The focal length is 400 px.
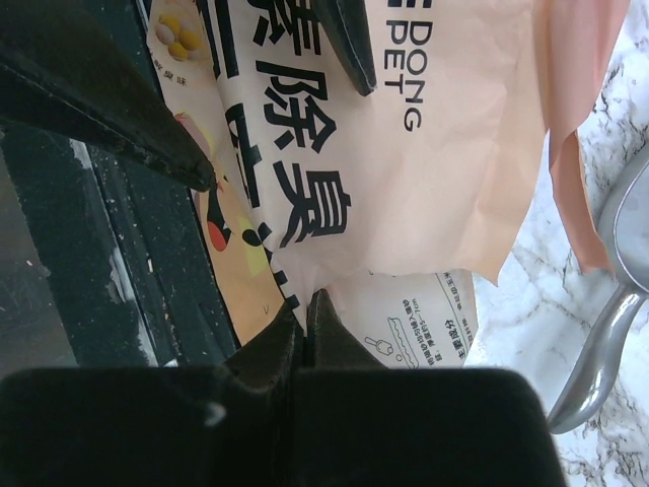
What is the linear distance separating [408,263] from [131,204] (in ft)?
0.738

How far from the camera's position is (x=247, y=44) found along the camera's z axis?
0.096 m

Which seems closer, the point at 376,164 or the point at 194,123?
the point at 376,164

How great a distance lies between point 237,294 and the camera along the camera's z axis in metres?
0.181

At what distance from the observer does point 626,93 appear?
0.239m

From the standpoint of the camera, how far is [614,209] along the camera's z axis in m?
0.237

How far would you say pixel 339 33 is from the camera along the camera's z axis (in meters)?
0.090

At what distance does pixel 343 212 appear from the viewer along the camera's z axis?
0.111 m

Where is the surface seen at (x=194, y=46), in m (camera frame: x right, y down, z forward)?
(-0.048, -0.072, 0.143)

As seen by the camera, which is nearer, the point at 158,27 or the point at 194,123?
the point at 158,27

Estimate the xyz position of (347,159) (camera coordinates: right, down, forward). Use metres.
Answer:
(0.006, -0.024, 0.110)

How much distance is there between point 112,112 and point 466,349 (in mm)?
160

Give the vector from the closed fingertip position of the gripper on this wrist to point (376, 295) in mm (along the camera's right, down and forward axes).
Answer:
(26, 0, 9)

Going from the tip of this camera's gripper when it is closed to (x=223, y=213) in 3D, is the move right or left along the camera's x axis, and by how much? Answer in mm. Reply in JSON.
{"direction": "left", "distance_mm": 38}

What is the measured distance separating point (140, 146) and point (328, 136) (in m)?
0.047

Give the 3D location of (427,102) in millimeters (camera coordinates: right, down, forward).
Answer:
(30, -42, 118)

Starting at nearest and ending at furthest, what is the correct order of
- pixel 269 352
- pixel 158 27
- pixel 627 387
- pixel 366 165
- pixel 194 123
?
1. pixel 269 352
2. pixel 366 165
3. pixel 158 27
4. pixel 194 123
5. pixel 627 387

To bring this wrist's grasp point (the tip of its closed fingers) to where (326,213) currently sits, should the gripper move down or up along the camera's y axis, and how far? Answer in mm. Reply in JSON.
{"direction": "up", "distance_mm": 28}

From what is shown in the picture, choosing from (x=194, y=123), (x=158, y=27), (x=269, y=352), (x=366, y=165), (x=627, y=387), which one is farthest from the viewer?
(x=627, y=387)

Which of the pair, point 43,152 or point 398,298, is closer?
point 398,298

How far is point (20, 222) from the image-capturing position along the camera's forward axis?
0.285m

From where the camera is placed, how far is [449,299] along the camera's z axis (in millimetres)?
168

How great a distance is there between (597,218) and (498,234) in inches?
6.20

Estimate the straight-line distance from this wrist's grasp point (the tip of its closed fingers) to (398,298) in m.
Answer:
0.037

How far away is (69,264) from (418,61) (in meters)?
0.281

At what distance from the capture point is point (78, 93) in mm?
76

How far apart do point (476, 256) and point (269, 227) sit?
7.9cm
